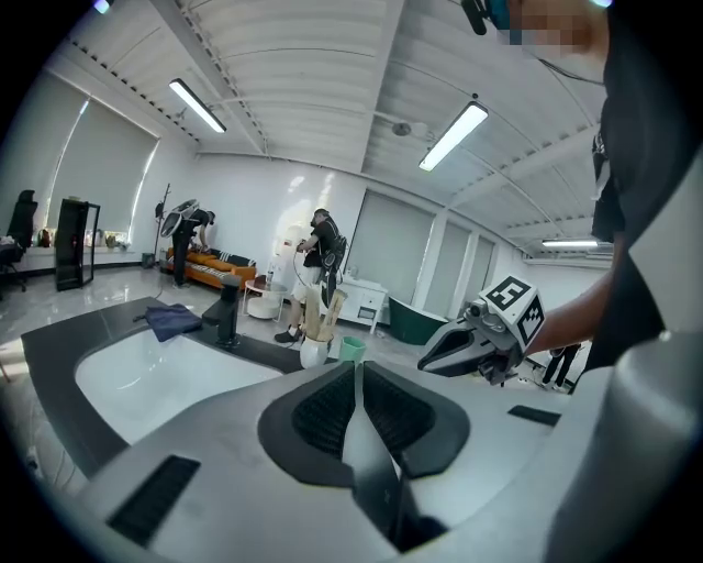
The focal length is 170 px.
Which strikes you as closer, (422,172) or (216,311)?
(216,311)

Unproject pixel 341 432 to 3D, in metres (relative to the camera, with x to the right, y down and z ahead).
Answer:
(-0.008, 0.094, 0.081)

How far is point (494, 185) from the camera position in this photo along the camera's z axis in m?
1.77

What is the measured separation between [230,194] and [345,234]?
2.52 metres

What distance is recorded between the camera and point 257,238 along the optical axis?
2825 mm

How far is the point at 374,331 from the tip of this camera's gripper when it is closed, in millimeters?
2765

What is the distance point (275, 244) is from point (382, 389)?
127.60 inches

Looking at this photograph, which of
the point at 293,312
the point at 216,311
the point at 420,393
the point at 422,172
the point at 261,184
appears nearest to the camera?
the point at 420,393

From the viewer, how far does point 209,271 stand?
7.401 feet

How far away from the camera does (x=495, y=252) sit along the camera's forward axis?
3343 millimetres

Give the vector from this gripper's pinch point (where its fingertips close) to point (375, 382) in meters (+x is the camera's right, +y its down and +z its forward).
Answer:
(0.005, 0.009, -0.017)

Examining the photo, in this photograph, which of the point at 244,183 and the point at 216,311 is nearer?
the point at 216,311

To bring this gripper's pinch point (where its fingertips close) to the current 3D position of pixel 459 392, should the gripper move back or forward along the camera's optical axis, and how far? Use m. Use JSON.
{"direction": "back", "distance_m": 0.051}

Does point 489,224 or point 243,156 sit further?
point 489,224

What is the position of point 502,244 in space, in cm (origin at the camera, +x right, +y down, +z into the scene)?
(368.6, -89.4, 327.6)

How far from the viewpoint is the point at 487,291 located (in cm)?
21.7

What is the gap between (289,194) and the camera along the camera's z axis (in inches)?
110.76

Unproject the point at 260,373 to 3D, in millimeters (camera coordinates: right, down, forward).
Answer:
(-215, 214, 325)

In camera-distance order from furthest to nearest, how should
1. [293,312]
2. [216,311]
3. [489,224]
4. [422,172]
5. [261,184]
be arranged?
1. [489,224]
2. [261,184]
3. [422,172]
4. [293,312]
5. [216,311]

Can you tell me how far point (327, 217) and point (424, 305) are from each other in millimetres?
2579

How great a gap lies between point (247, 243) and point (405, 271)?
312.8cm

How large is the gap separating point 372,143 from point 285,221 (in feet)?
6.54

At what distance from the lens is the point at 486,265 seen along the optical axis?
3421mm

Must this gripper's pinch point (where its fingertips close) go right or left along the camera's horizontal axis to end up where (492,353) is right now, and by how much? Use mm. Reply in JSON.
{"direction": "right", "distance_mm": 167}

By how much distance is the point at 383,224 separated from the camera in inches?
121.82

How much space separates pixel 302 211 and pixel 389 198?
66.67 inches

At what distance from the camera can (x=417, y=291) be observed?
127.44 inches
